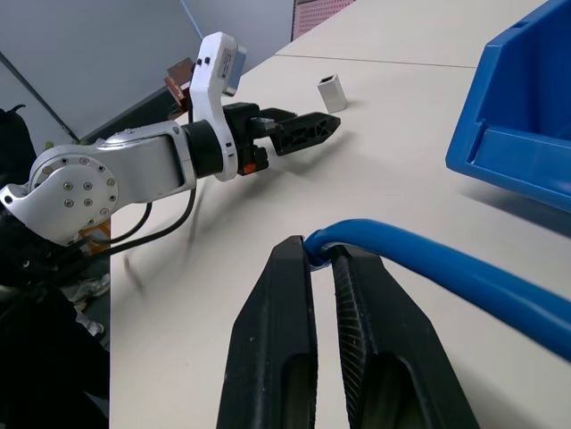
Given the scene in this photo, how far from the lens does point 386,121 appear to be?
31.4 centimetres

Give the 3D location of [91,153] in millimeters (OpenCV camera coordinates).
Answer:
(-136, -46, 249)

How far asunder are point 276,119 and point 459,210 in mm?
176

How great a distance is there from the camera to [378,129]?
0.311m

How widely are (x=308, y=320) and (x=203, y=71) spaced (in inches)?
10.34

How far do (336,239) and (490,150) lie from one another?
134 mm

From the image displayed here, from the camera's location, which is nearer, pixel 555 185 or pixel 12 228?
pixel 555 185

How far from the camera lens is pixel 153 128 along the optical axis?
0.276 meters

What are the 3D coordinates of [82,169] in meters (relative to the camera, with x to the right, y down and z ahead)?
(-0.140, -0.034, 0.245)

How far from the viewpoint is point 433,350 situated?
0.202 feet

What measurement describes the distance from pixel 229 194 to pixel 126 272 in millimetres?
121

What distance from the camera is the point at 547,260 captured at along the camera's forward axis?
0.161 meters

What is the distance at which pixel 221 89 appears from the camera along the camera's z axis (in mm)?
276

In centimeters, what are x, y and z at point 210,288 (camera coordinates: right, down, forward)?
(-5.4, 5.2, 26.3)

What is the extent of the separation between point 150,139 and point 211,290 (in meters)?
0.122

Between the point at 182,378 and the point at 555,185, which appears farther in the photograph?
the point at 182,378

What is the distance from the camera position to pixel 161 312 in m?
0.267

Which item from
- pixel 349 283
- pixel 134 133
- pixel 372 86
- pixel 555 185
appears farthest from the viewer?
pixel 372 86

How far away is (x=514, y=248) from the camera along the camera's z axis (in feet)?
0.563

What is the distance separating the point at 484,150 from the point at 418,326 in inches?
5.60

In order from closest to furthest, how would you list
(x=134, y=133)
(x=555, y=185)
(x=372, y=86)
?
(x=555, y=185) → (x=134, y=133) → (x=372, y=86)

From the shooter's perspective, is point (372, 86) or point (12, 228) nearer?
point (12, 228)

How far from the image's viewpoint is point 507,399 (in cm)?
13.4
